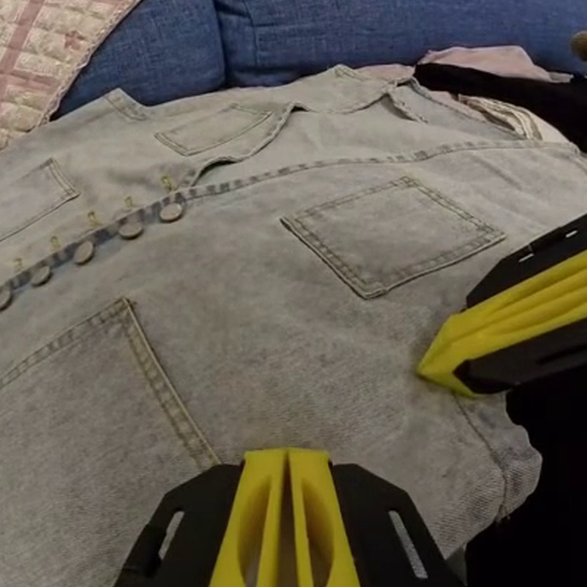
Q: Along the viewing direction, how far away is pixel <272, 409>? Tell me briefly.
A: Relative to the camera, pixel <272, 409> sits at a depth of 31.6 centimetres.
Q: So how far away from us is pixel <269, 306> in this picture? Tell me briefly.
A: Measured from the camera, pixel <269, 306> is 39.8 centimetres away.
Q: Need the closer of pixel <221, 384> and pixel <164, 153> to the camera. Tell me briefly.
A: Of pixel <221, 384> and pixel <164, 153>, the shallower in depth is pixel <221, 384>.
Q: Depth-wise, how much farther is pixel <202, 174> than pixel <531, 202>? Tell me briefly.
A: Taking pixel <531, 202> as the reference, pixel <202, 174> is farther away by 12.2 centimetres.
